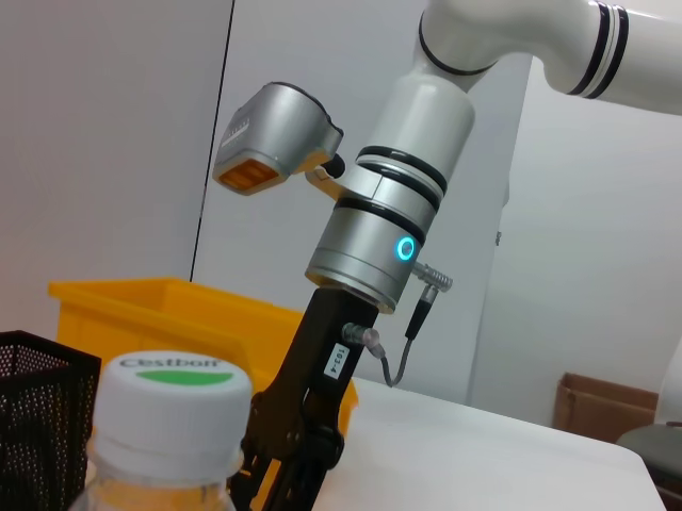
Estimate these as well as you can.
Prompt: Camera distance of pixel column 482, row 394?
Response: Approximately 8.6 feet

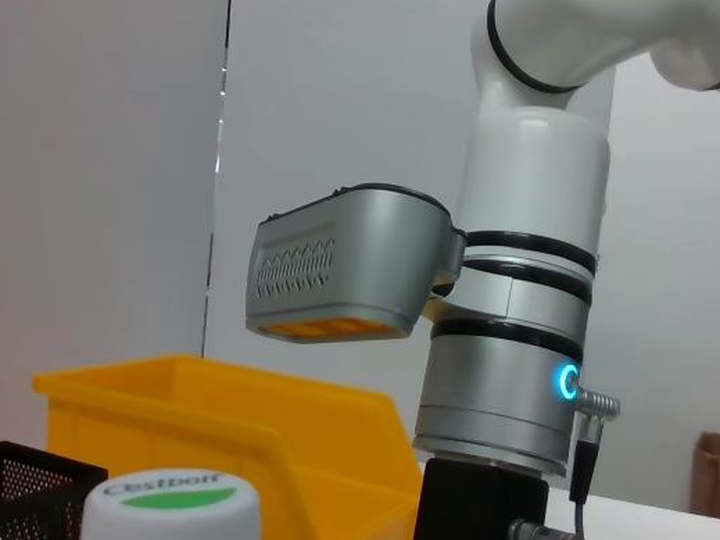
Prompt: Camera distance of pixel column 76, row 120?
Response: Approximately 2.3 feet

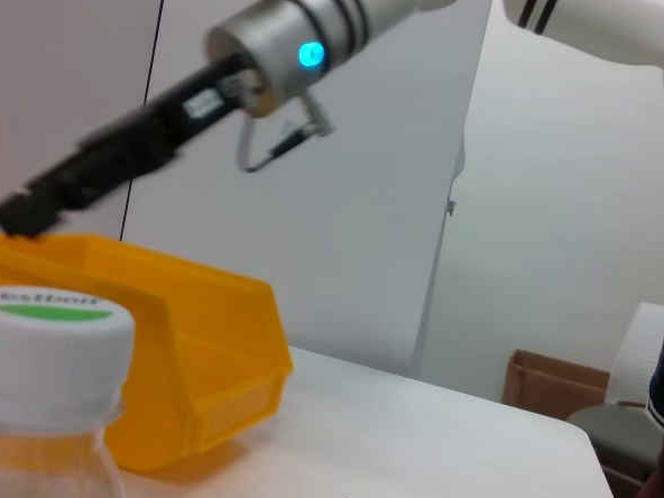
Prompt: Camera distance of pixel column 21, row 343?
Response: Approximately 0.4 feet

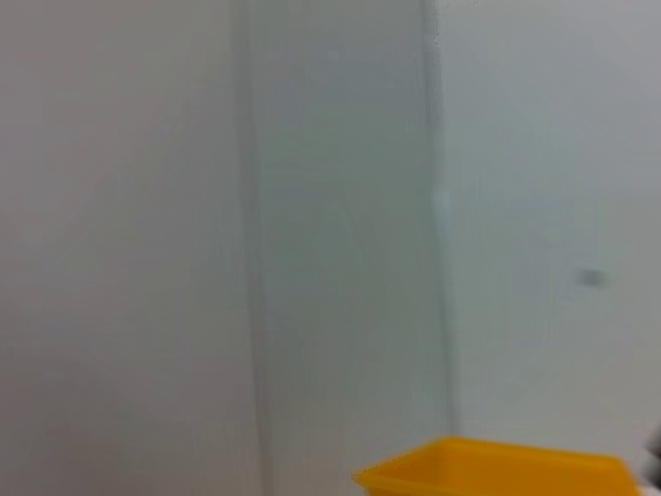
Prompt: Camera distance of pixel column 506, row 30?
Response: Approximately 3.2 feet

